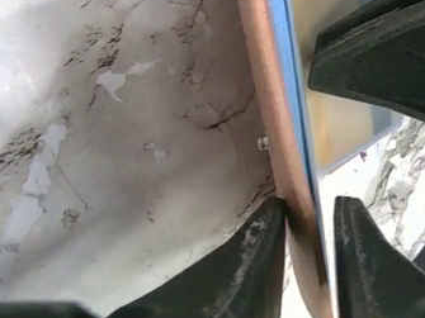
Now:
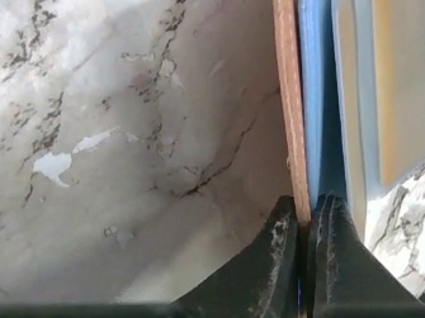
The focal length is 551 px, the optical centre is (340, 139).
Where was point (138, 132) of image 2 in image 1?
[176, 67]
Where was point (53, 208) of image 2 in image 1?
[109, 117]
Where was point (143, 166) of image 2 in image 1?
[178, 96]
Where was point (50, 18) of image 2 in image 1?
out of view
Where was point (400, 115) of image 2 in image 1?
hidden
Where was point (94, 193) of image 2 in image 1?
[139, 111]
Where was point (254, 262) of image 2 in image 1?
on the gripper
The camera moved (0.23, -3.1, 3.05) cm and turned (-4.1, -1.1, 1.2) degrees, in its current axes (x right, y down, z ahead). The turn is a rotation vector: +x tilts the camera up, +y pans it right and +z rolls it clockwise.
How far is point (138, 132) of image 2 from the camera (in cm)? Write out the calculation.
Match in image 1: (176, 67)
Lens distortion: small
Without the rotation = (176, 67) rotated by (4.1, 1.1, -1.2) degrees = (184, 30)
Disparity in y = 30 − 132 = -102 px
Pixels from centre = 30 − 139 = -109 px
Depth = (focal length × move down − pixels from centre × move ahead) ÷ disparity = (551 × (-3.1) − (-109) × 3.05) ÷ (-102) = (-1708.1 − (-332.45)) ÷ (-102) = -1375.65 ÷ (-102) = 13.5 cm
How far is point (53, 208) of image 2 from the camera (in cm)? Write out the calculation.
Match in image 1: (109, 117)
Lens distortion: small
Without the rotation = (109, 117) rotated by (4.1, 1.1, -1.2) degrees = (119, 82)
Disparity in y = 82 − 208 = -126 px
Pixels from centre = 82 − 139 = -57 px
Depth = (focal length × move down − pixels from centre × move ahead) ÷ disparity = (551 × (-3.1) − (-57) × 3.05) ÷ (-126) = (-1708.1 − (-173.85)) ÷ (-126) = -1534.25 ÷ (-126) = 12.2 cm
